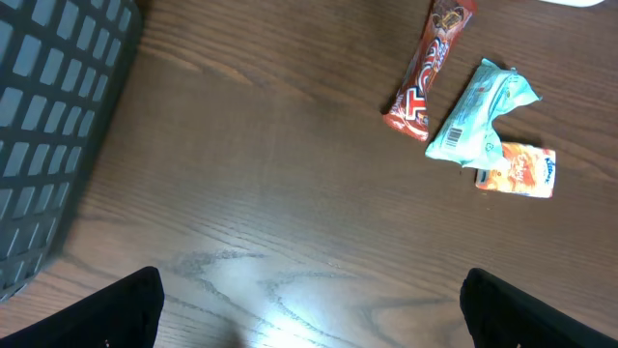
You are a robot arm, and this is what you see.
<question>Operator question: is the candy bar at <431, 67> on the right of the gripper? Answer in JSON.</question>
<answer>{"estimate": true}</answer>
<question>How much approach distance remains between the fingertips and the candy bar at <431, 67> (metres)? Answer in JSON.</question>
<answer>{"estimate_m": 0.284}</answer>
